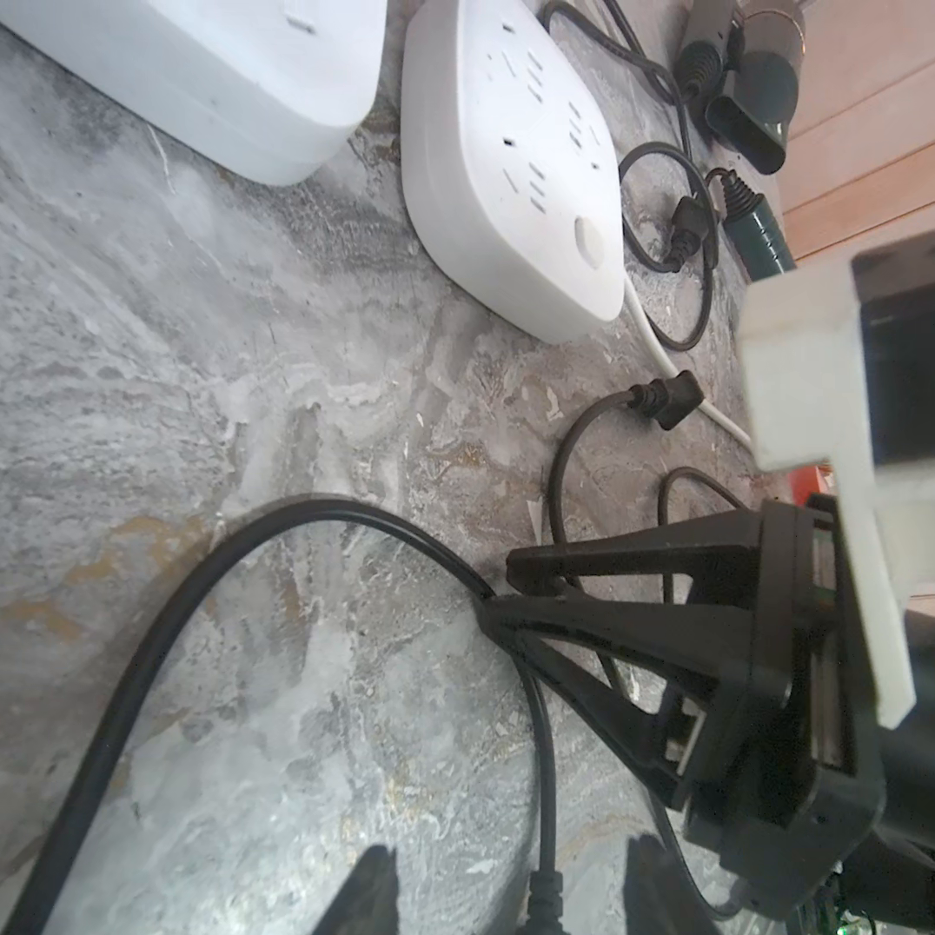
the black plug near (x=663, y=400) relative offset (hand frame): 7 cm right, 1 cm up, 22 cm forward
offset from gripper axis to the white square power strip near (x=507, y=149): 0 cm left, 11 cm up
the white square power strip near (x=507, y=149) camera depth: 18 cm
